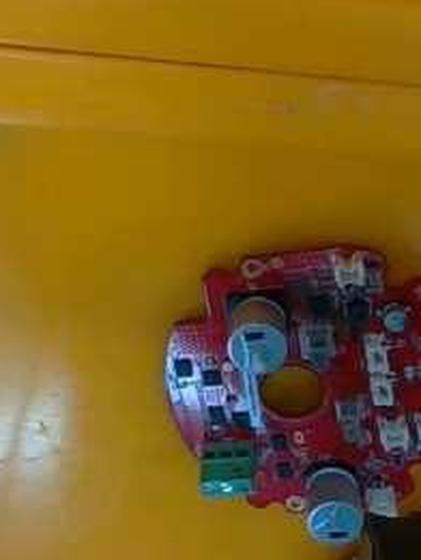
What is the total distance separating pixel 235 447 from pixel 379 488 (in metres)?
0.046

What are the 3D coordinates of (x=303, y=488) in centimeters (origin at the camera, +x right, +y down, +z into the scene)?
(2.9, 6.3, 27.6)

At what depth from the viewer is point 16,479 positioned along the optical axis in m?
0.277

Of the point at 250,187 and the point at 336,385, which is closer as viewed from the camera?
the point at 250,187

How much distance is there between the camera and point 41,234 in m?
0.236

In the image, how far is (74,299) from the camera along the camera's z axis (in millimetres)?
247

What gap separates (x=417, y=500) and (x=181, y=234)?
0.125 metres

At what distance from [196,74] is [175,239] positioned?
90mm

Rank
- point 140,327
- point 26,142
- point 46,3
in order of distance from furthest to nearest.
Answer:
point 140,327, point 26,142, point 46,3

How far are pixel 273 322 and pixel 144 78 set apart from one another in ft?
0.318

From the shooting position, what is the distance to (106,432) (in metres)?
0.271

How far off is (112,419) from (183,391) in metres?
0.025

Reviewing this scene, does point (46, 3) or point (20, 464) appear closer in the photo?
point (46, 3)

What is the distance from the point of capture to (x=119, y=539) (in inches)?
11.48

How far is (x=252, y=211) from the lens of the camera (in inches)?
9.35

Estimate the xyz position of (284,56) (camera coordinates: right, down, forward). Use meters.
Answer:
(0.014, -0.042, 0.154)

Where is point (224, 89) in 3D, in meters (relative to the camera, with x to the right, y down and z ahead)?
(0.003, -0.036, 0.156)

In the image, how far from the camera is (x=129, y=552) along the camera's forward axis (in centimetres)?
29.5

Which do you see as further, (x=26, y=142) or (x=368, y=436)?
(x=368, y=436)

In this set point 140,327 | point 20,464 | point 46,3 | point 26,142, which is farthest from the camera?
point 20,464

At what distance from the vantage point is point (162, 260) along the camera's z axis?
243 millimetres

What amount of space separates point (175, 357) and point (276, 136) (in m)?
0.109

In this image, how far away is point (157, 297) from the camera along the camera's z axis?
0.816 ft
